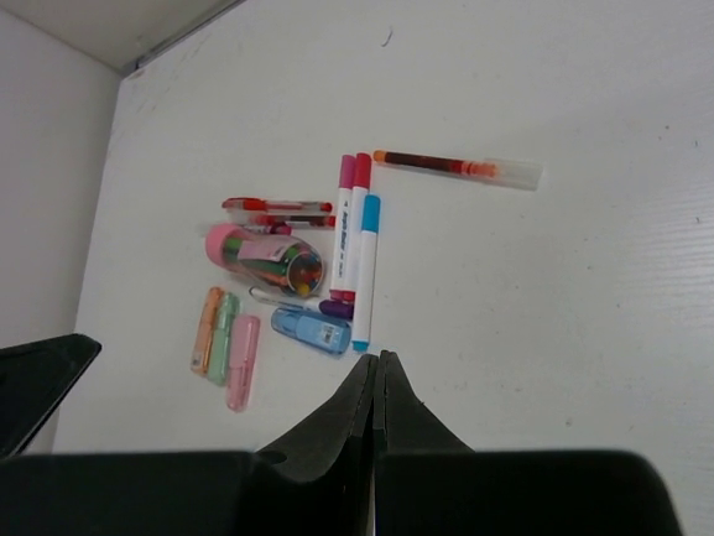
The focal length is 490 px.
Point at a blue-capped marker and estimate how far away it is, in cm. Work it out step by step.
Position in the image: (364, 296)
Edges: (359, 352), (372, 194)
Apparent size = √((372 − 359)² + (352 − 194)²) = 159 px
Real size ≈ 12.4 cm
Distance = focal length × real size / apparent size = 490 × 12.4 / 159 = 38.2 cm
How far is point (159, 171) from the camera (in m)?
0.606
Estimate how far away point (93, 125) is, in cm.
73.7
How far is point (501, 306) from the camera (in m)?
0.314
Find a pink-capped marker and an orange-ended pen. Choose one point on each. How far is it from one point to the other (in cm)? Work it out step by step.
Pink-capped marker: pixel (348, 161), depth ≈ 40.4 cm
Orange-ended pen: pixel (199, 364), depth ≈ 46.0 cm
Gap across the image ≈ 22.8 cm
Depth gap = 46.0 − 40.4 = 5.6 cm
Straight-line distance = √(gap across the image² + depth gap²) = √(22.8² + 5.6²) = 23.5 cm
